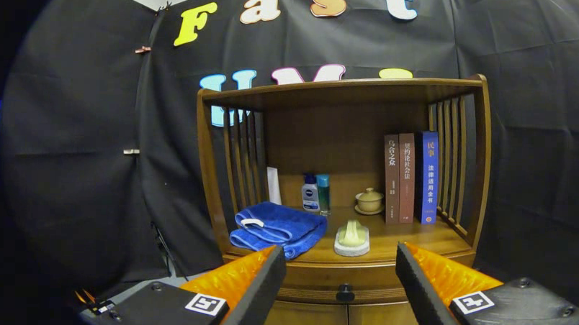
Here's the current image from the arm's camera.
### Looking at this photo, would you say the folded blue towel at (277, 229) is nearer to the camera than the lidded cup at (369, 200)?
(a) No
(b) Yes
b

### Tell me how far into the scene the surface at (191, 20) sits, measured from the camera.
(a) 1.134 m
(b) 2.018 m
a

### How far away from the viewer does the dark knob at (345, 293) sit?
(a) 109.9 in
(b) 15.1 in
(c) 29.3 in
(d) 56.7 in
b

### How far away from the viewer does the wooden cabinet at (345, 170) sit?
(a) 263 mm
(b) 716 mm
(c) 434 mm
b

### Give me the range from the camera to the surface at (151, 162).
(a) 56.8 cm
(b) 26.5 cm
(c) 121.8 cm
c

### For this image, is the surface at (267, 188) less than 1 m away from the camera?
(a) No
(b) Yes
b

